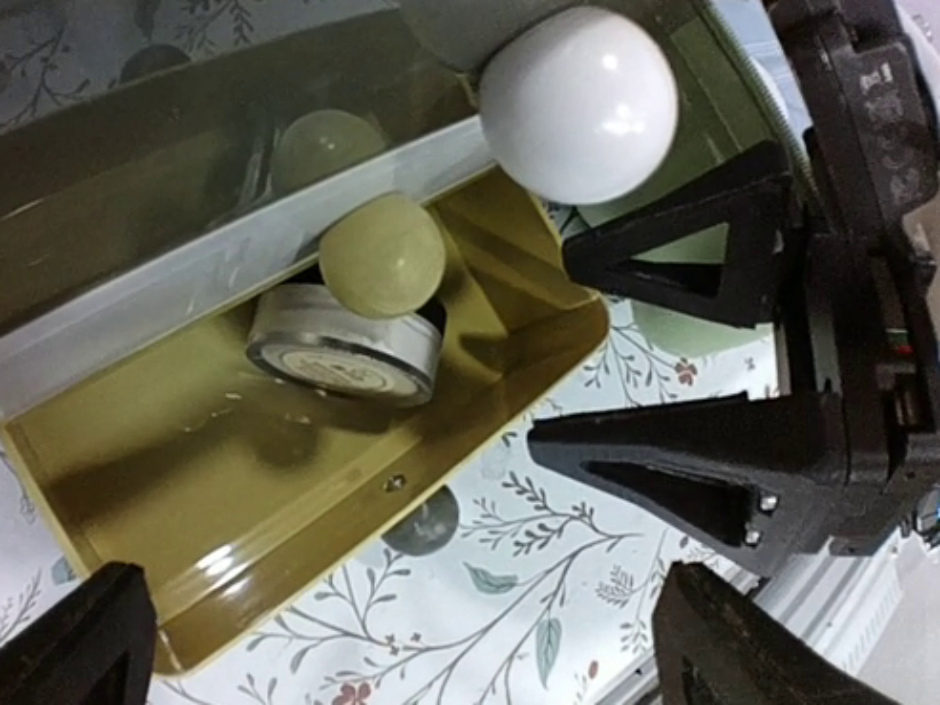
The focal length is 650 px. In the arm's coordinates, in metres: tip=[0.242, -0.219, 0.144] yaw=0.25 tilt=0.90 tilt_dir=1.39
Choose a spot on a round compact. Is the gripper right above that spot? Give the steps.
Round compact: at (314, 342)
Spot straight below the gripper: (226, 546)
Offset right in the image ≈ 0.010 m
Offset up in the image ≈ 0.060 m
Image right, in the arm's axes = (cos(yaw), sin(yaw)) = (cos(0.25), sin(0.25)) = (0.969, 0.247)
Image up, in the arm's axes = (-sin(yaw), cos(yaw)) = (-0.247, 0.969)
Move = offset right × image right + offset up × image up = 0.010 × (0.969, 0.247) + 0.060 × (-0.247, 0.969) = (-0.005, 0.061) m
Goal = tip + move = (0.242, -0.219) + (-0.005, 0.061) = (0.237, -0.158) m
Distance to move = √((-0.005)² + 0.061²) = 0.061 m
Lined up (within 0.02 m)? 0.061 ≥ 0.02, so no
